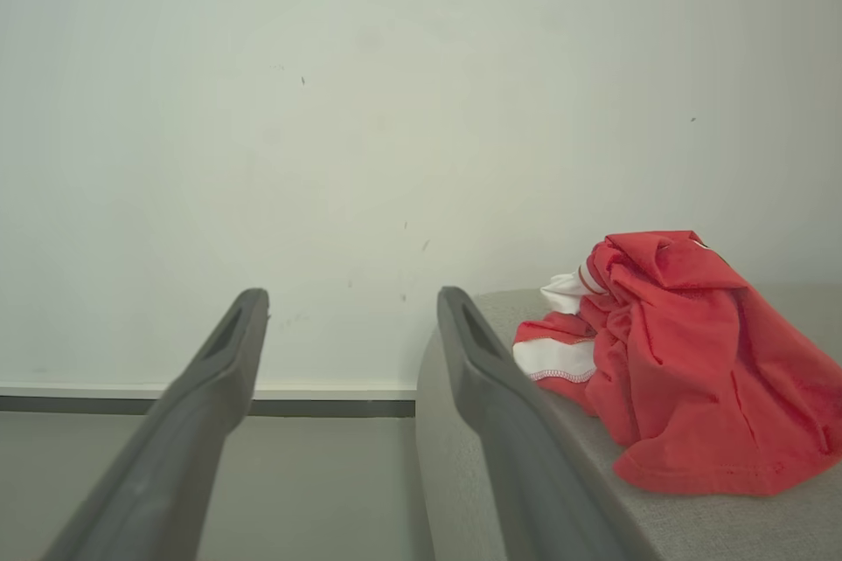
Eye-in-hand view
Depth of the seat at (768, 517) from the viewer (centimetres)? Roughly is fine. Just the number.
24
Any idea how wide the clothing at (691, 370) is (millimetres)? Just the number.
132
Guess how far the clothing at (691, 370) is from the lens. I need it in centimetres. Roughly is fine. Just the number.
25
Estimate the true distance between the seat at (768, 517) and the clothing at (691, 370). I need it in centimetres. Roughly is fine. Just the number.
10
